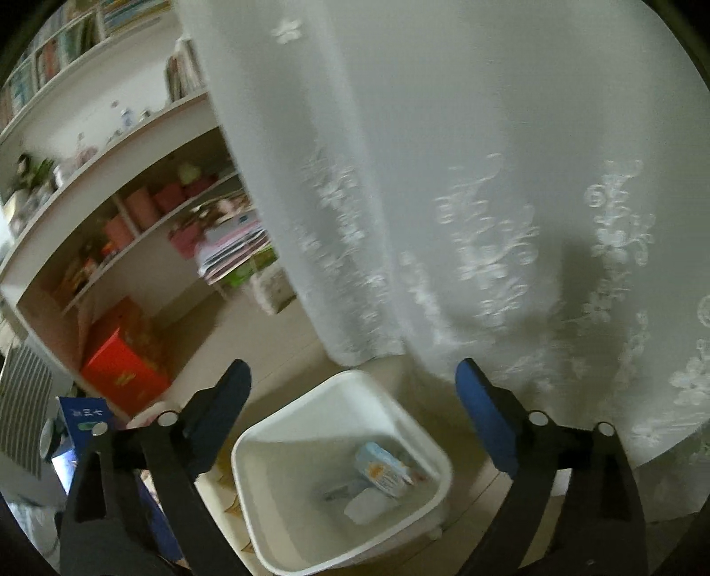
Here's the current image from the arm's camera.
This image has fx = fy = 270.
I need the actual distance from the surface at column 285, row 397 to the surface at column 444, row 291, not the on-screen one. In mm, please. 571 millimeters
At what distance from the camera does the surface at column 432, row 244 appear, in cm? 20.5 centimeters
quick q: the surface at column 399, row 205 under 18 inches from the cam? yes
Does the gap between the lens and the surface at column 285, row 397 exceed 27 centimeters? yes
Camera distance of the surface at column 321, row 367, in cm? 69.4 centimeters
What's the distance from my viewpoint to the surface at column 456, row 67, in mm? 112 millimeters
